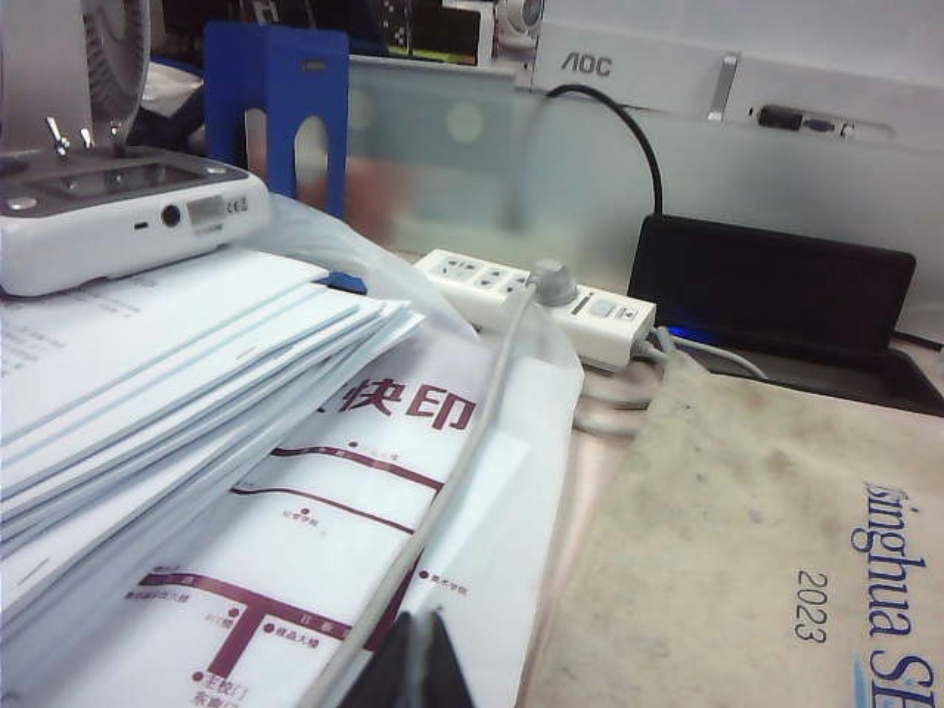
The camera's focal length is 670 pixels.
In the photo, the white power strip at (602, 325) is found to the right of the gripper.
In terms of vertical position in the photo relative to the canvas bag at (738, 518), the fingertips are further down.
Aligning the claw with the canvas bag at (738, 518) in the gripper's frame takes 136mm to the right and 159mm down.
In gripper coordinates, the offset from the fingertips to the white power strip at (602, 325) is 90mm to the right, 133mm down and 364mm forward.
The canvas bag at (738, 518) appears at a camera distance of 342mm.
